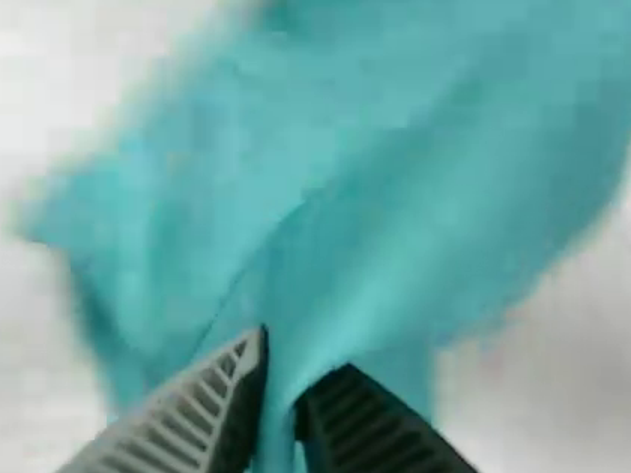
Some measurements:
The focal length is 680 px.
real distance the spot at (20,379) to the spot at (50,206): 7.1 cm.
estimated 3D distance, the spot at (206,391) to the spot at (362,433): 2.6 cm.
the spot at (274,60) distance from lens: 22.3 cm.
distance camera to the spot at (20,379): 26.8 cm.
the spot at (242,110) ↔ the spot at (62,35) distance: 7.3 cm.
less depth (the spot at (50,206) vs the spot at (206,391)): The spot at (206,391).
